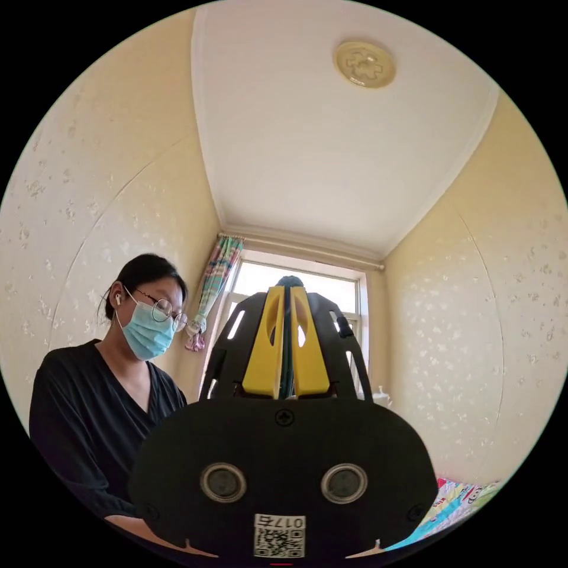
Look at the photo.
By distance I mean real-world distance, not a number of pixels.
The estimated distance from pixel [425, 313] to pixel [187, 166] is 2.82 m.
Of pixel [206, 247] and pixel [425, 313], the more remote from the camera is pixel [206, 247].
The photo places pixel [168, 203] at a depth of 1.09 m.
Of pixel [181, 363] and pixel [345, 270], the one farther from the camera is pixel [345, 270].
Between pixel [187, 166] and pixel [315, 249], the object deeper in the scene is pixel [315, 249].
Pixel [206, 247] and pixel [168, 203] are 0.90 m apart.
